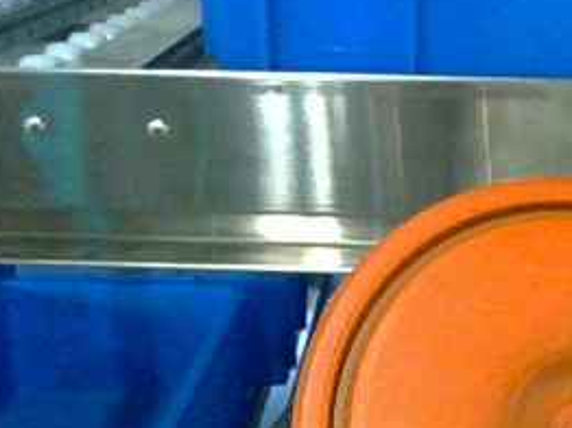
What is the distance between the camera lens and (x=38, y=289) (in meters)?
1.10

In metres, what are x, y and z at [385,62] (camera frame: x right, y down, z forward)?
(0.045, -0.068, 0.391)

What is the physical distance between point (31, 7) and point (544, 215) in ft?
2.70

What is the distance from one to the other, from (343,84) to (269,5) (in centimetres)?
5.0

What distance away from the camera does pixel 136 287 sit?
1.07 meters

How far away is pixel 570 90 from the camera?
36.1cm

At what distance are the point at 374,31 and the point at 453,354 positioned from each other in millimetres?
333

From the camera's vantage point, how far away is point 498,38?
377 mm

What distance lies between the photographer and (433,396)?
2.63 inches

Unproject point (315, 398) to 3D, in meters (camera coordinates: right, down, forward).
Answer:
(0.002, 0.014, 0.069)

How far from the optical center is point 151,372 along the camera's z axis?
111.7 cm

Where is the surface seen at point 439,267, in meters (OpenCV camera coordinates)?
(0.012, 0.004, 0.069)

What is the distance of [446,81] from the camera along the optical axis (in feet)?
1.21

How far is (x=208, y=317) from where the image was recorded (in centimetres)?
107.0

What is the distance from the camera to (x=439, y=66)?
0.39 m
